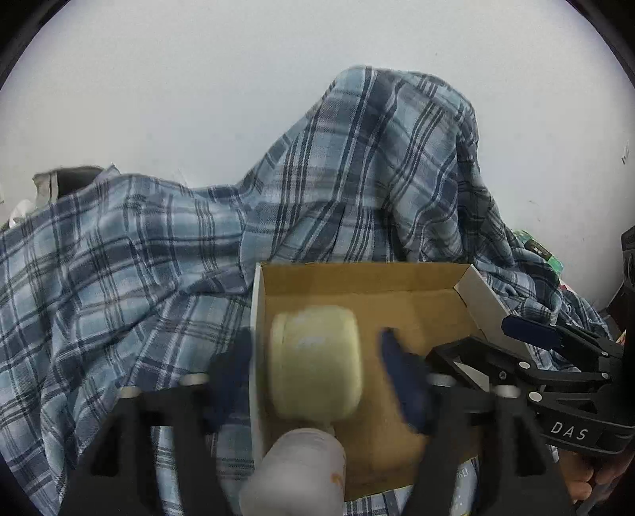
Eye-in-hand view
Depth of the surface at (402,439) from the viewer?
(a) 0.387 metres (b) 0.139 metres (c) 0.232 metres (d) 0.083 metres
(b)

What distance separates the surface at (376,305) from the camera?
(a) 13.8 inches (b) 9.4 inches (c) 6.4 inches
(b)

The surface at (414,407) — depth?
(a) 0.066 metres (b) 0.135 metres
(a)

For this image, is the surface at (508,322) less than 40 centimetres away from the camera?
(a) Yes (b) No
(a)

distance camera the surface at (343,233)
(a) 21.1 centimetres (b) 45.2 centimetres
(a)

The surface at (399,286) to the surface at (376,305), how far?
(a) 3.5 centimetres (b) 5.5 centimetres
(a)

